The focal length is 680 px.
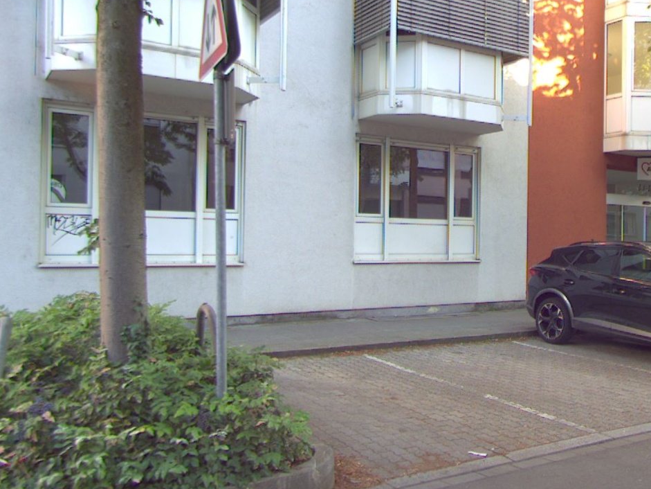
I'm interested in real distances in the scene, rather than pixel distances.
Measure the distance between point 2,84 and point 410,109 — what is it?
5.65m

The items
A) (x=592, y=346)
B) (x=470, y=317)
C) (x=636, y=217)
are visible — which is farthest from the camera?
(x=636, y=217)

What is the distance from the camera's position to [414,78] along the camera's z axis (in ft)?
35.5

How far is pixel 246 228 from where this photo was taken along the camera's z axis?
10.8 meters

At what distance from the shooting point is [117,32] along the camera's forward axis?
14.1 feet

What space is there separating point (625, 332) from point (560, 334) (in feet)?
4.07

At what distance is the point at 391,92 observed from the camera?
34.8 ft

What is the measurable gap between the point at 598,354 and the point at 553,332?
135 cm

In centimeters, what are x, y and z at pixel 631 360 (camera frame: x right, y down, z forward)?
(383, 141, 813)

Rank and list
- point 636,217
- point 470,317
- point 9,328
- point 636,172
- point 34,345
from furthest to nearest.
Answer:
1. point 636,217
2. point 636,172
3. point 470,317
4. point 34,345
5. point 9,328

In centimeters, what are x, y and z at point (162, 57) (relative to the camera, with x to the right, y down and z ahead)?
(-202, -227, 901)

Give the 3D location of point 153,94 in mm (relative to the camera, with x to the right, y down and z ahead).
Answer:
(-2400, -2048, 10132)

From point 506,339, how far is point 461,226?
357 cm

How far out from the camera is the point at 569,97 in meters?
14.3

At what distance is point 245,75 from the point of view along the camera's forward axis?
9.72 metres

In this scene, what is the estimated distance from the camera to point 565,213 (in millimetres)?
14328

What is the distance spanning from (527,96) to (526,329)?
5.54 metres

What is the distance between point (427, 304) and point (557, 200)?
13.6ft

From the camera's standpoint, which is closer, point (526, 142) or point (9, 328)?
point (9, 328)

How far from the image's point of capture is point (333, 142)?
37.5 ft

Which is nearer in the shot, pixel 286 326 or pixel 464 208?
pixel 286 326

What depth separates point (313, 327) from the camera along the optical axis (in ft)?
32.5

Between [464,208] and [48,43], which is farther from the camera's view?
[464,208]
